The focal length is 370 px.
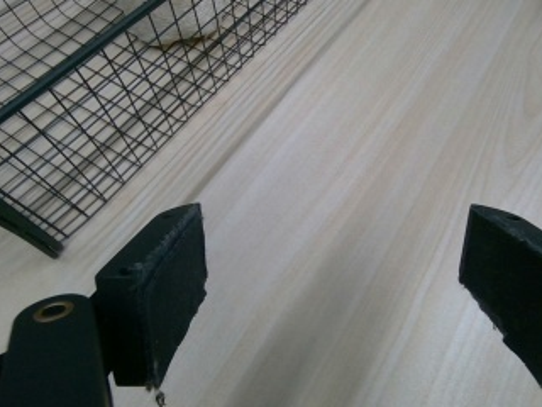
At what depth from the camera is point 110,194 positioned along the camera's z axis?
0.680ft

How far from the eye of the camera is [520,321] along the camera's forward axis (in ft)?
0.24

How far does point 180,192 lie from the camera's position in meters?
0.21

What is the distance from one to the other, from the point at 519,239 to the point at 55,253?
0.650ft

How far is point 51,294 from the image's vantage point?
0.18 metres

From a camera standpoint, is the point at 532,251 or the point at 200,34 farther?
the point at 200,34

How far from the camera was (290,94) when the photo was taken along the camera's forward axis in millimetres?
235

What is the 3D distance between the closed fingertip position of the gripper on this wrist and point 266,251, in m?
0.08

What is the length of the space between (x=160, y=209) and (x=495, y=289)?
0.17m

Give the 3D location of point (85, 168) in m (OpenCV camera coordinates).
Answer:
(-0.104, -0.020, 0.215)

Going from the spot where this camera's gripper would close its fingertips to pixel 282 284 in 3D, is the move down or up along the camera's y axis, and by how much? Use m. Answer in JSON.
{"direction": "down", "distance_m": 0.033}

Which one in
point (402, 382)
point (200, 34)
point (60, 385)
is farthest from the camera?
point (200, 34)

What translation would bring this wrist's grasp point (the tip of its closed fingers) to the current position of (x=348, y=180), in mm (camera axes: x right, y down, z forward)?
(24, -19, 94)

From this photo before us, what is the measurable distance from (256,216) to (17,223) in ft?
0.35

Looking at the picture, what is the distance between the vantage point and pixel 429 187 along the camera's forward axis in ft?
0.66

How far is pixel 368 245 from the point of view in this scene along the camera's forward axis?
0.19 meters

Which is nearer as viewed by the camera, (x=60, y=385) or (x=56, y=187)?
(x=60, y=385)

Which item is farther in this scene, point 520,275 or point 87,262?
point 87,262

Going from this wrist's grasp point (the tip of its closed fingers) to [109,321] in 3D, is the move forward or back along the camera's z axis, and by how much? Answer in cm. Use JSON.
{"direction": "back", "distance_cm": 4.3}

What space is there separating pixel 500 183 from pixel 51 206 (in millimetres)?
248

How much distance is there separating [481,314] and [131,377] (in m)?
0.16

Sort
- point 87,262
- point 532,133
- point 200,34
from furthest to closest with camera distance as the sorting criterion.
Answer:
1. point 200,34
2. point 532,133
3. point 87,262

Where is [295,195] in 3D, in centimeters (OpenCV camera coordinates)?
(1.4, -0.4, 20.2)

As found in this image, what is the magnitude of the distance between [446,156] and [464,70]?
0.07 metres

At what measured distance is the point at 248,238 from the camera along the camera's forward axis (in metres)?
0.19

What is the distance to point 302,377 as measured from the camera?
0.16 m

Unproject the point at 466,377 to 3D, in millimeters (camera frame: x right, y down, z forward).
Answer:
(88, 78, 158)
